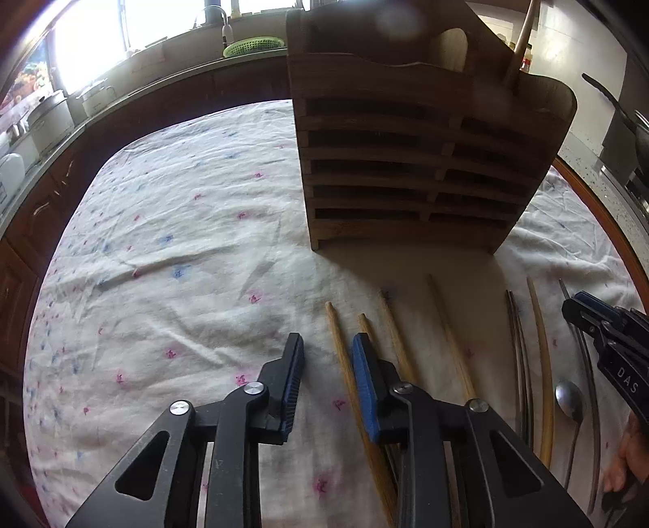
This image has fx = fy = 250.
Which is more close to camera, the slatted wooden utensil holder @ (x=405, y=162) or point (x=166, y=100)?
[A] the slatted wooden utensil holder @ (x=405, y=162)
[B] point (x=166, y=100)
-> [A] the slatted wooden utensil holder @ (x=405, y=162)
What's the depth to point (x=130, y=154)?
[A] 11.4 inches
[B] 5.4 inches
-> [A] 11.4 inches
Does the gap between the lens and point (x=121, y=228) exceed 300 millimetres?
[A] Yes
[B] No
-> [B] No
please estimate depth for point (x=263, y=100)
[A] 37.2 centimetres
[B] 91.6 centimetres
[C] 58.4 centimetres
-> [B] 91.6 centimetres
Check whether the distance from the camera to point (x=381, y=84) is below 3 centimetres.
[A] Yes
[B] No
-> [B] No
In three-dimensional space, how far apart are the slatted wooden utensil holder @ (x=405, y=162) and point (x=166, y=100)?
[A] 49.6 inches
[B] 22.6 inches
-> [A] 49.6 inches
